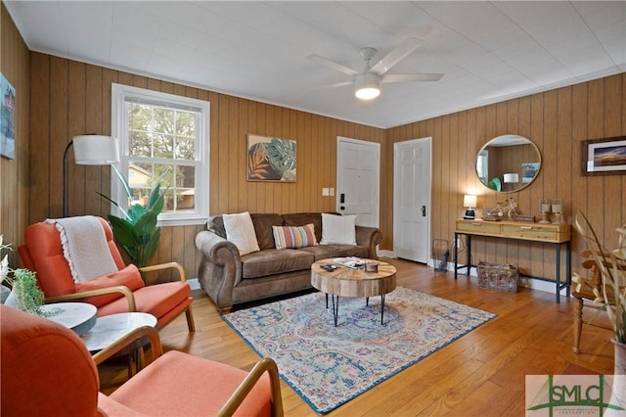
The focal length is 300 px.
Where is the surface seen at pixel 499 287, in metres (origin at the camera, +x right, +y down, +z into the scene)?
(2.33, 0.98, 3.75)

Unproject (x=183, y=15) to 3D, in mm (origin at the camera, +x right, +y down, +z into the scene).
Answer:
(-979, -1459, 2268)

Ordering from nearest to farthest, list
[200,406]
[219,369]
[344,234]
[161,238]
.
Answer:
[200,406] → [219,369] → [161,238] → [344,234]

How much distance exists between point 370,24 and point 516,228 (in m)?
2.95

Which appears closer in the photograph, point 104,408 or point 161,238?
point 104,408

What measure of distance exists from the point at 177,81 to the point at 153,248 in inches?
77.0

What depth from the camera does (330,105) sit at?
4.47 metres

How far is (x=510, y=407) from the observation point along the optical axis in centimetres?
165

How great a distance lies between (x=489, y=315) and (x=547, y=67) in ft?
8.62

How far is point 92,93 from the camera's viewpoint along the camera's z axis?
3.09m

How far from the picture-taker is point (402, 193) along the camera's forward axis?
18.1ft

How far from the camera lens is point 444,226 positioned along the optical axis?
15.9ft

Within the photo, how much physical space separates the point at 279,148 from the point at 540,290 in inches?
154

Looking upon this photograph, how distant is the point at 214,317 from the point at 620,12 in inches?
162

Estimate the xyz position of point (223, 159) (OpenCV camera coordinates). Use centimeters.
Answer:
(-117, -65, 393)

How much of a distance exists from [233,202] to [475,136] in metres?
3.63

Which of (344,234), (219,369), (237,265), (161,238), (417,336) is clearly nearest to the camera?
(219,369)

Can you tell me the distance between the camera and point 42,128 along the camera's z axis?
2846 mm

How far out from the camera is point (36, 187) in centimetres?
282

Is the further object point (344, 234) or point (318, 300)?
point (344, 234)

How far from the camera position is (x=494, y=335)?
2.50 m

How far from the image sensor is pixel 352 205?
17.7 feet

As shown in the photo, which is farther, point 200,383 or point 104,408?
point 200,383
